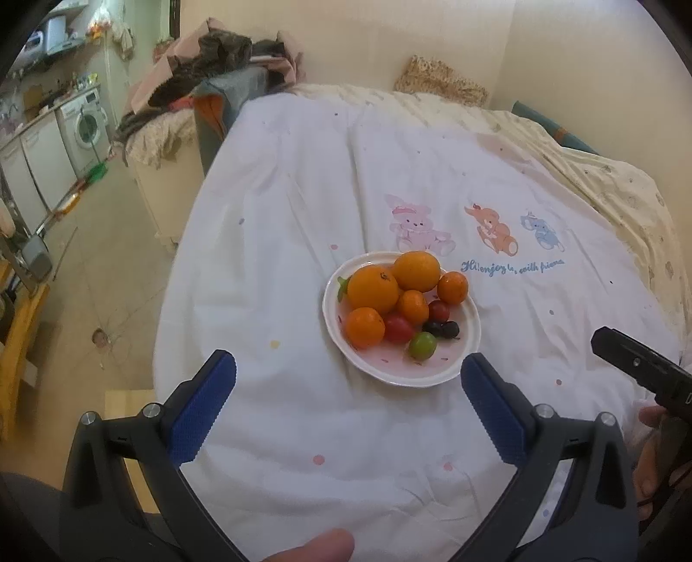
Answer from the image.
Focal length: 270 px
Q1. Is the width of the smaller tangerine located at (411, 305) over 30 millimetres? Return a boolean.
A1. true

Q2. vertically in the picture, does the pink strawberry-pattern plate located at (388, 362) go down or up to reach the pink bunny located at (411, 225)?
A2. up

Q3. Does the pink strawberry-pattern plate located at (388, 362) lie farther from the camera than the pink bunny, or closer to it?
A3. closer

